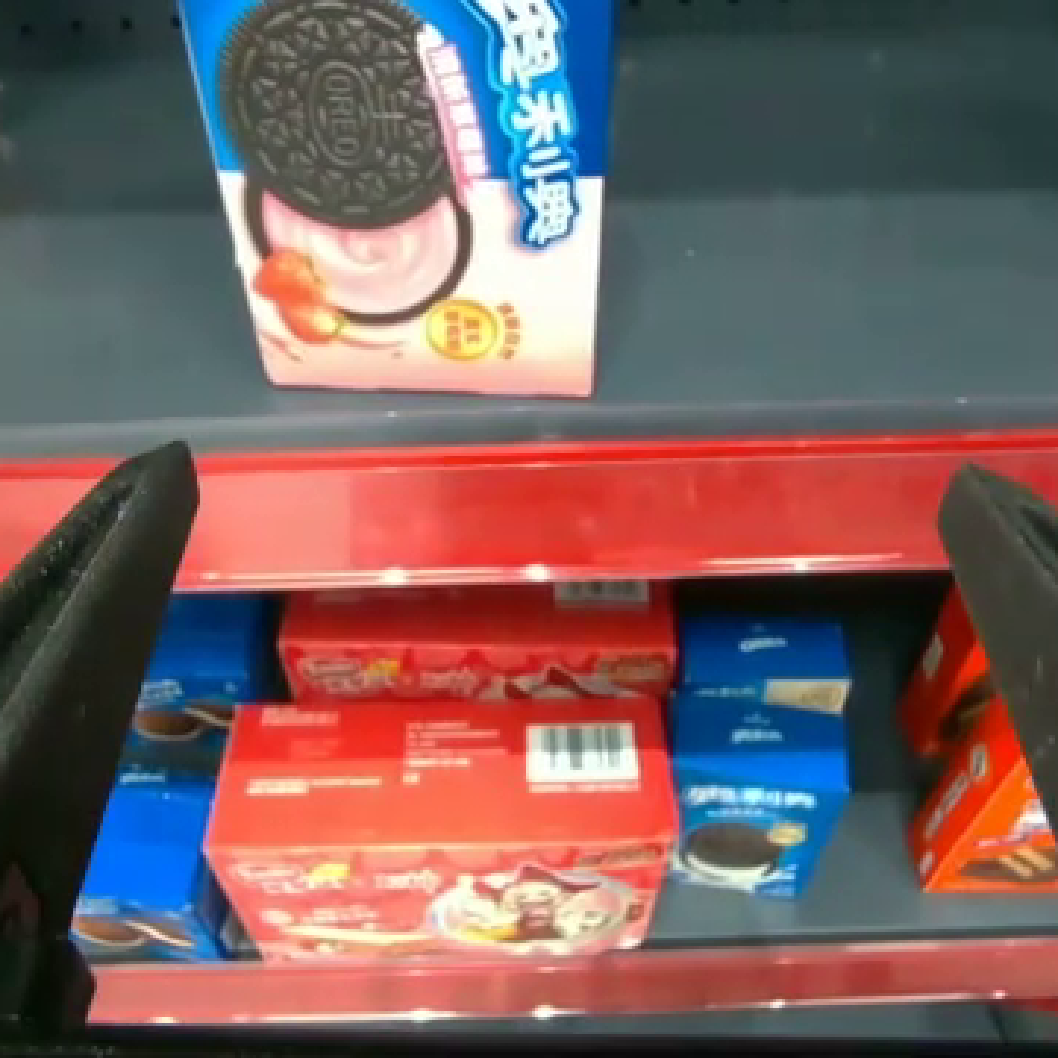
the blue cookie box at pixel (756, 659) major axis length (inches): 3.4
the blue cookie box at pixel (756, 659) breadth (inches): 1.9
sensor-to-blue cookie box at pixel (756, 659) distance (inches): 20.4
